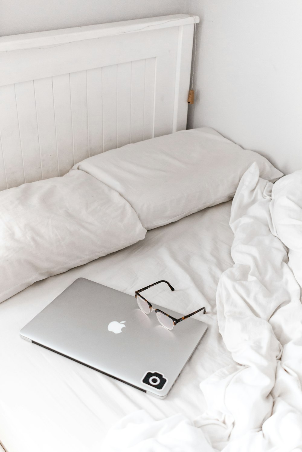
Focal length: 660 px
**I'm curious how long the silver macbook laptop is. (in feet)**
I'd put the silver macbook laptop at 1.1 ft.

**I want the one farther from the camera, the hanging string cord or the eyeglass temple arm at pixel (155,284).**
The farther one is the hanging string cord.

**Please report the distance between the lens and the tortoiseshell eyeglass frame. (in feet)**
Somewhere near 4.6 ft.

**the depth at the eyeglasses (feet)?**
Around 4.6 ft.

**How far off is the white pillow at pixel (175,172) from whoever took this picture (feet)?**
Its depth is about 5.9 ft.

